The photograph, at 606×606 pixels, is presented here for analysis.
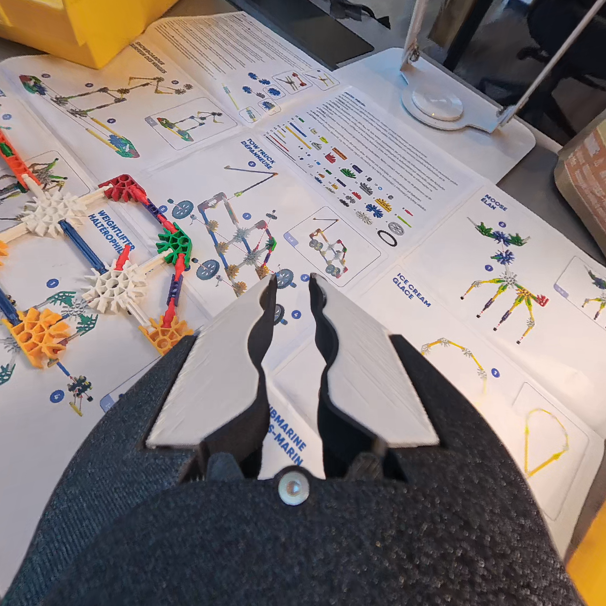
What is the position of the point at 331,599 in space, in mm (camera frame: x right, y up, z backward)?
(4, -42, -39)

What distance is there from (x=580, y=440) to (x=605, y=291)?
0.457 feet

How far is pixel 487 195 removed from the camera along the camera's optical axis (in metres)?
0.282

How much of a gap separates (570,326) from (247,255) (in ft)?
0.861

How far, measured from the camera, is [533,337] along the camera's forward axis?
0.222 meters

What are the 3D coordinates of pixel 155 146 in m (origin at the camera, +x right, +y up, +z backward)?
(-0.129, 0.136, -0.242)

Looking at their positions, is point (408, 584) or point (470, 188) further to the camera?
point (470, 188)

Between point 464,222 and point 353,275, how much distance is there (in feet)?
0.429

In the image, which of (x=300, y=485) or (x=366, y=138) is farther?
(x=366, y=138)

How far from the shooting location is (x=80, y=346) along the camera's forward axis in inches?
6.56

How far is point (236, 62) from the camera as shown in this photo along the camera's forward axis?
310 millimetres

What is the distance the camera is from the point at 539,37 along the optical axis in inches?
50.26

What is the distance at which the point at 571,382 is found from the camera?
20.9 centimetres

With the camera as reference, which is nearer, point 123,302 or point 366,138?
point 123,302

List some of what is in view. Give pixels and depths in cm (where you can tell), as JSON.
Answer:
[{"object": "sheet", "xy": [381, 316]}, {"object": "model", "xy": [114, 285], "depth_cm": 18.5}]

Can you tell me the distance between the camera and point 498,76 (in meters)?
1.923

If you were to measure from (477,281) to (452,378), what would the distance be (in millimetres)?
92

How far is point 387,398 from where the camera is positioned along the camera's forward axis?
7.4 centimetres
